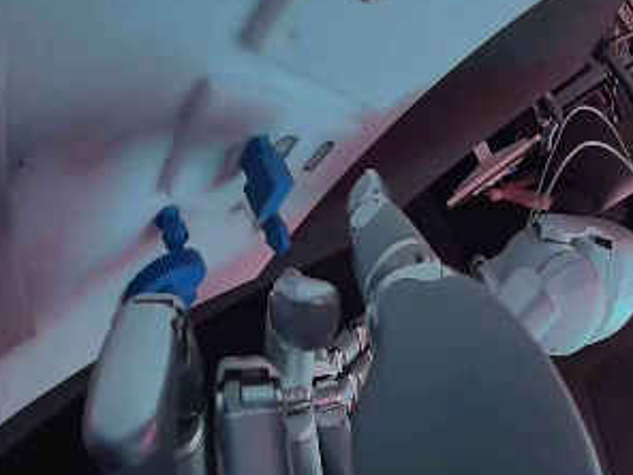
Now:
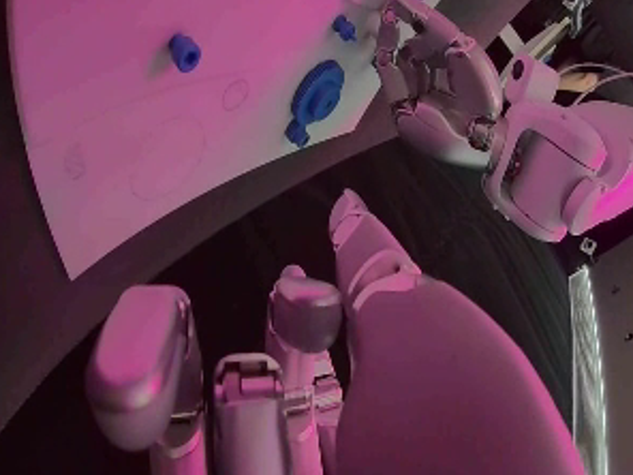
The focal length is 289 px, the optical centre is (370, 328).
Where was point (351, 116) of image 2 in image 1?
[247, 270]
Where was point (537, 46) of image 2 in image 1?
[505, 158]
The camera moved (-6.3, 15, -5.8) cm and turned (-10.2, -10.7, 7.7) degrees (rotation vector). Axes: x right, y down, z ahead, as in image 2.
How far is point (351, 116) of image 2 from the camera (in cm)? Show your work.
In image 1: (247, 270)
Lens distortion: too large to triangulate
Depth by eye: about 36.8 cm
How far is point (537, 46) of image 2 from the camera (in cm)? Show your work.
In image 1: (505, 158)
Lens distortion: too large to triangulate
Depth by eye: about 101.8 cm
